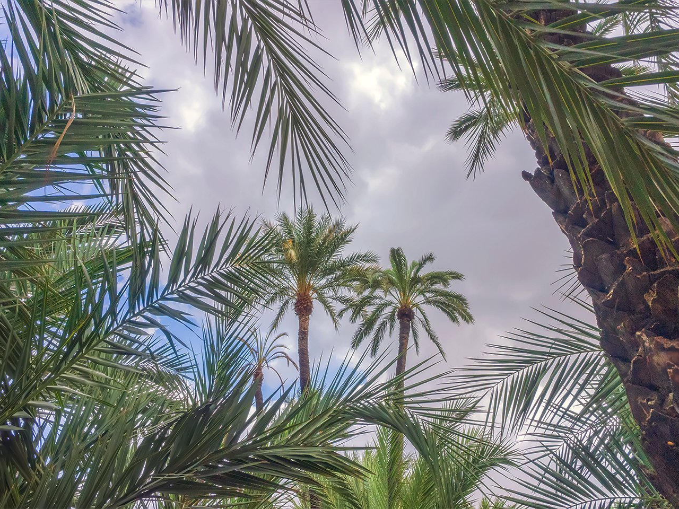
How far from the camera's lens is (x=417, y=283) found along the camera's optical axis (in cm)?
1607

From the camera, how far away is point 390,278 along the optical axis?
15925mm

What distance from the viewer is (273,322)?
15724 mm

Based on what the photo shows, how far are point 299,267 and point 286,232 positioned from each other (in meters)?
1.19

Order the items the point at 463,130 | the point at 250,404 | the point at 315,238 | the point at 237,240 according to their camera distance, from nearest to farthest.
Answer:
the point at 250,404 → the point at 237,240 → the point at 463,130 → the point at 315,238

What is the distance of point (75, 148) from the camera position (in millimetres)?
1191

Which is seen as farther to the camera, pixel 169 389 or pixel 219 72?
pixel 169 389

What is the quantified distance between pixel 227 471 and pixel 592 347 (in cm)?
177

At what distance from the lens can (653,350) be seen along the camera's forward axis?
52.5 inches

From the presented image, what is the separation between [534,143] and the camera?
6.64 feet

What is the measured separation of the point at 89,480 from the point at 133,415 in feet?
0.85

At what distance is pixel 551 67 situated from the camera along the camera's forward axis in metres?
0.84

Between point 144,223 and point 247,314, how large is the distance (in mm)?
703

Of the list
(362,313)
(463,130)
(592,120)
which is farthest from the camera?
(362,313)

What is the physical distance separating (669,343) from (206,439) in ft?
4.94

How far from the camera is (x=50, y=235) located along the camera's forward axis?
83.0 inches

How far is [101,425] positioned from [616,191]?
75.3 inches

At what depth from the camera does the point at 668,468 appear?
1.30 metres

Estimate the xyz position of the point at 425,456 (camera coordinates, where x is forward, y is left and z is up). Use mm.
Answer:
(2000, -388, -912)

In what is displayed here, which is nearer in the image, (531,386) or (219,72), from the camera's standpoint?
(219,72)

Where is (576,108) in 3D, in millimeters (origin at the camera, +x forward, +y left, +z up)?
(827, -449, 276)

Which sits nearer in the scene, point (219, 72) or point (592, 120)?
point (592, 120)

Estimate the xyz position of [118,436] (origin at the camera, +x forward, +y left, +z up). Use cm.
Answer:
(146, 71, -59)
